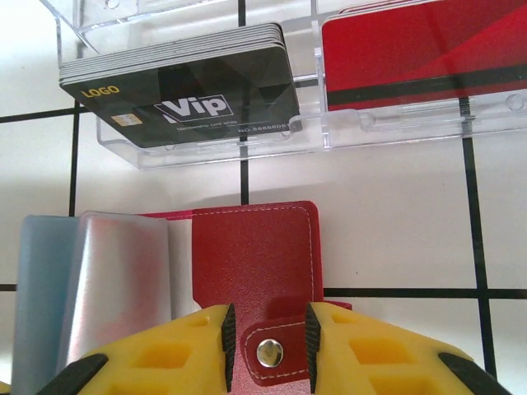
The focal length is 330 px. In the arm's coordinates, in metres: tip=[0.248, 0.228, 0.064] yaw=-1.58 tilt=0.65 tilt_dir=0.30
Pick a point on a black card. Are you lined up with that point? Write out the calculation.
Black card: at (233, 95)
Where the gripper would land if it went straight down: (291, 301)
Offset right in the picture: about -0.017 m
Offset up in the picture: about 0.079 m
Picture right, in the arm's axes = (cos(yaw), sin(yaw)) = (cos(-1.58), sin(-1.58)) = (-0.009, -1.000)
Picture up, in the arm's axes = (-sin(yaw), cos(yaw)) = (1.000, -0.009)
Move = offset right * picture right + offset up * picture up = -0.017 * (-0.009, -1.000) + 0.079 * (1.000, -0.009) = (0.079, 0.016) m
Goal = tip + move = (0.248, 0.228) + (0.079, 0.016) = (0.327, 0.244) m
Distance to move = sqrt(0.079^2 + 0.016^2) = 0.081 m
Lined up (within 0.02 m)? 0.081 >= 0.02, so no
